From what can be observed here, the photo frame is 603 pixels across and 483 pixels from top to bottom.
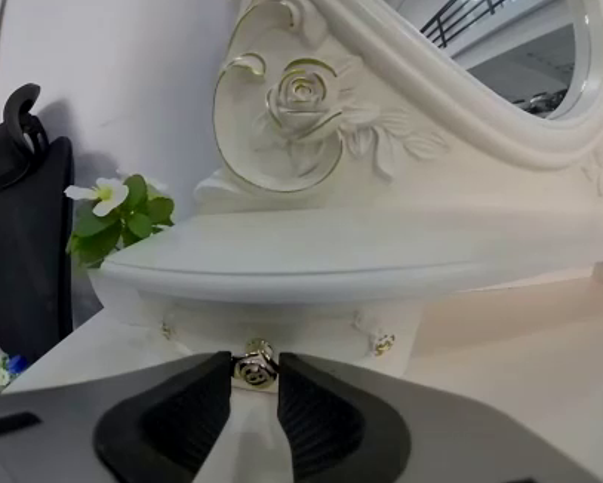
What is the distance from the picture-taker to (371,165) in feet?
0.64

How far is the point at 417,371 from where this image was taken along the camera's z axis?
0.14m

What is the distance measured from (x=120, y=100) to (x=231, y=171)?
0.28 meters

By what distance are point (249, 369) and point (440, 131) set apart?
0.773 ft

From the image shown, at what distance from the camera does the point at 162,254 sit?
104mm

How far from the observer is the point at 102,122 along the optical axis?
0.865ft

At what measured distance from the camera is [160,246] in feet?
0.38

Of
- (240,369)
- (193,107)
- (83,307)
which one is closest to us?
(240,369)

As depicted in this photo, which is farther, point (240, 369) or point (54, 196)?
point (54, 196)

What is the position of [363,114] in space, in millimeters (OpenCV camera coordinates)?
(56, -107, 179)

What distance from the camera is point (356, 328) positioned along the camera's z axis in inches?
4.96

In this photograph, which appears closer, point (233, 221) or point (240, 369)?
point (240, 369)

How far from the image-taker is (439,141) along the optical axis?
185 millimetres

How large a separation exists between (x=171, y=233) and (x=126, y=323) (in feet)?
0.38

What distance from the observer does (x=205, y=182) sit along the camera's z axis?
201 mm

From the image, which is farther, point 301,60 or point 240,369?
point 301,60

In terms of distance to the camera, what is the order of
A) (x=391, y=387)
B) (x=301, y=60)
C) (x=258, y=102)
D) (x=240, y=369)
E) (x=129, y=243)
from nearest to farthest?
(x=391, y=387)
(x=240, y=369)
(x=129, y=243)
(x=301, y=60)
(x=258, y=102)

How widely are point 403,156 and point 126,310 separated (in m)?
0.29

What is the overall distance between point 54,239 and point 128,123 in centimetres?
21.3

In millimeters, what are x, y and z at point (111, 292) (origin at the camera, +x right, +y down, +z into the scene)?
(-163, 45, 149)

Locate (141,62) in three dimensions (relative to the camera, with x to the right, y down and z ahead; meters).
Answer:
(-0.230, -0.282, 0.234)

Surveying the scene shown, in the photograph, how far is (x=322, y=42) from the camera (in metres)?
0.16

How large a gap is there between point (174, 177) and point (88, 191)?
181mm
